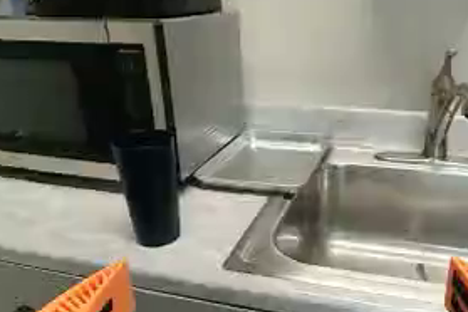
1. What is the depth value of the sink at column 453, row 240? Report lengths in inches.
36.0 inches.
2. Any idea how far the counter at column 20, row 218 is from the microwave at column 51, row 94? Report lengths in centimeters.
I'd say 22.9 centimeters.
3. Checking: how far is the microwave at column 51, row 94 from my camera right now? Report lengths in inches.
Depth: 28.8 inches.
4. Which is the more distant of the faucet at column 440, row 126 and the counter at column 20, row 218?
The faucet, it's more distant.
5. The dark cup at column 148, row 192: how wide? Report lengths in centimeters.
Just about 7.9 centimeters.
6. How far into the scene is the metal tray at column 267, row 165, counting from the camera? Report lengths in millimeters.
The depth is 920 millimeters.
